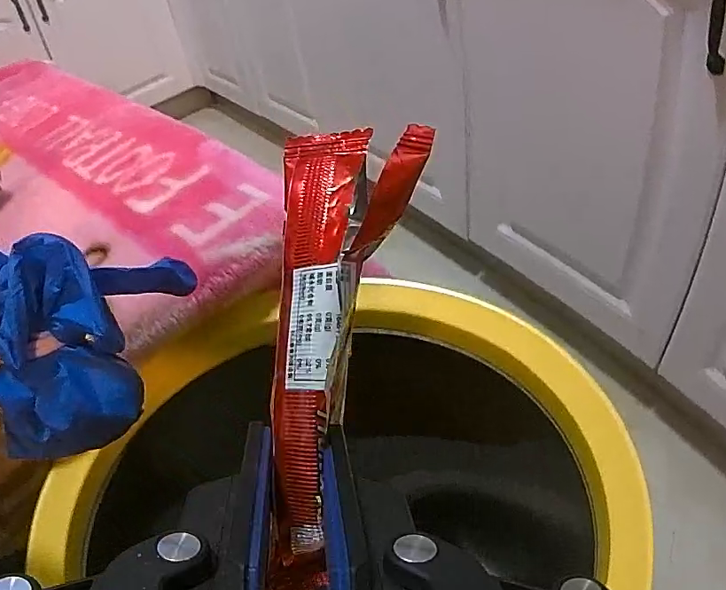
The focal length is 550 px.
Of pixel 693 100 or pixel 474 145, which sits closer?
pixel 693 100

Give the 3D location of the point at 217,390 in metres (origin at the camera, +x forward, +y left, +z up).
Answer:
(0.295, 0.081, -0.054)

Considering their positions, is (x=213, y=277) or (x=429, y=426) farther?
(x=429, y=426)

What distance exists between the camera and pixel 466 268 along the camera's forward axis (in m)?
1.007

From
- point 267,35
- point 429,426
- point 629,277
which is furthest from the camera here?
point 267,35

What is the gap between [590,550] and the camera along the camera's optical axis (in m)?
0.198

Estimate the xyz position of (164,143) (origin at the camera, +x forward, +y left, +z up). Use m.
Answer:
(0.355, 0.137, 0.108)

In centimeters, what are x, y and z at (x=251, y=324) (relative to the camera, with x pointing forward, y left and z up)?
(28.7, 5.9, -1.6)

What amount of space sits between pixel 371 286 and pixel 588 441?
0.139 metres

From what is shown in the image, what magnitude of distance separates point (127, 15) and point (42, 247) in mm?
1647

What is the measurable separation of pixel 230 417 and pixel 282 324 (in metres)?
0.211

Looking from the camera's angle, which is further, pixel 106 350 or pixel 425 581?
pixel 106 350

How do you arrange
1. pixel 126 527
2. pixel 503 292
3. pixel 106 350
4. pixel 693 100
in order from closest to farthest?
1. pixel 106 350
2. pixel 126 527
3. pixel 693 100
4. pixel 503 292

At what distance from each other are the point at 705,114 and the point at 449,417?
0.419 metres

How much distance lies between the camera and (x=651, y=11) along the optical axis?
0.436 meters

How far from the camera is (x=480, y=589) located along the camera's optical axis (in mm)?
70

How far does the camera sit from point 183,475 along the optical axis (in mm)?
298

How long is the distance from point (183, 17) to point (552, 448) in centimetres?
165.0

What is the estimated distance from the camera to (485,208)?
854mm

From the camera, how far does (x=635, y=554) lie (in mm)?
172

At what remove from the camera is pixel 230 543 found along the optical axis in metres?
0.079

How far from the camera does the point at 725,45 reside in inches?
15.20

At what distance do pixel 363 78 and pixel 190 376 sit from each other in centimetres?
79.6
